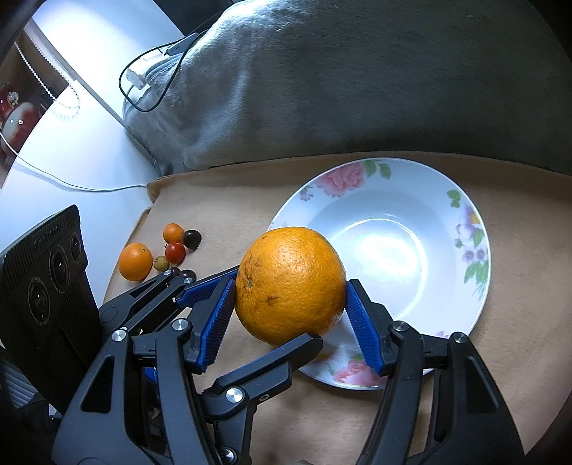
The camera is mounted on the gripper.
- I need to know: is point x=285, y=218 nearer the camera than point x=226, y=307 is?
- No.
- I need to know: is point x=211, y=304 nearer the camera than point x=377, y=127 is?
- Yes.
- I need to know: is point x=181, y=288 nearer the camera than point x=159, y=210 is?
- Yes.
- Please tell me the depth of point x=157, y=304 as seen from the camera.
- 12.0 cm.
- Estimate, in the real 3D scene, the distance from point x=181, y=288 to point x=211, y=304.
- 6.4 cm.
